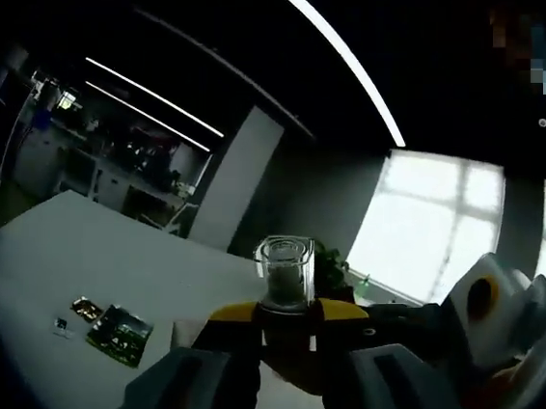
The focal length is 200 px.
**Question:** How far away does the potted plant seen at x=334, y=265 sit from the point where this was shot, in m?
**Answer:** The depth is 1.012 m.

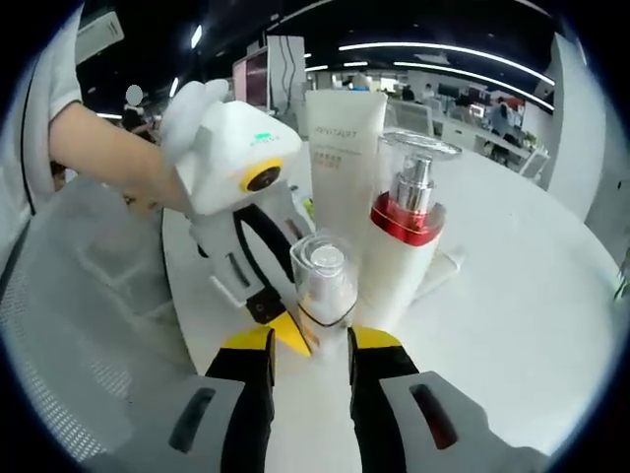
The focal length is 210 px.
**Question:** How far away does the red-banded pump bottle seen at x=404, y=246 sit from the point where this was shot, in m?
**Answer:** The depth is 0.100 m.

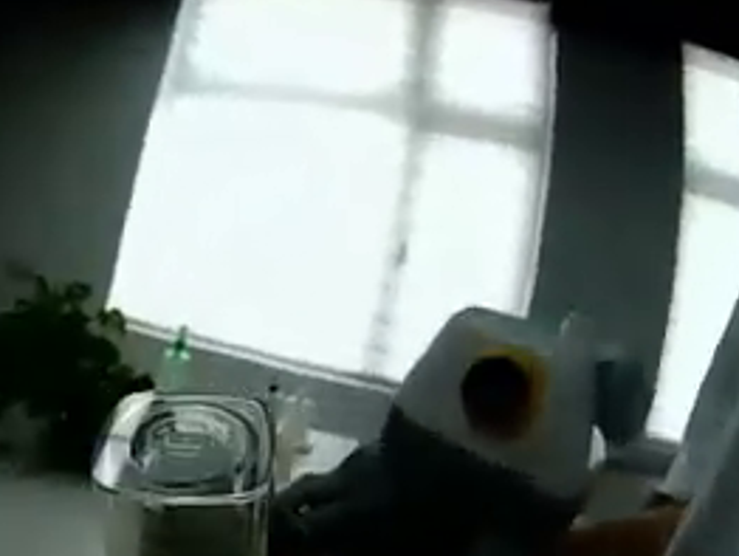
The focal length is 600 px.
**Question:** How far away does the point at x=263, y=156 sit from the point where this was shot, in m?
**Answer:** The depth is 2.565 m.

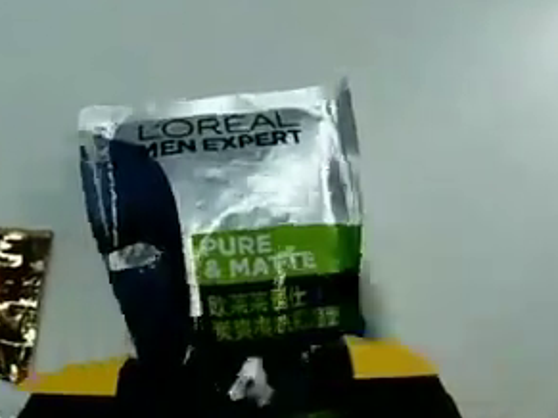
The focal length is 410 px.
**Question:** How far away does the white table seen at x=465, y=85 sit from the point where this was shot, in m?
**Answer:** The depth is 0.195 m.

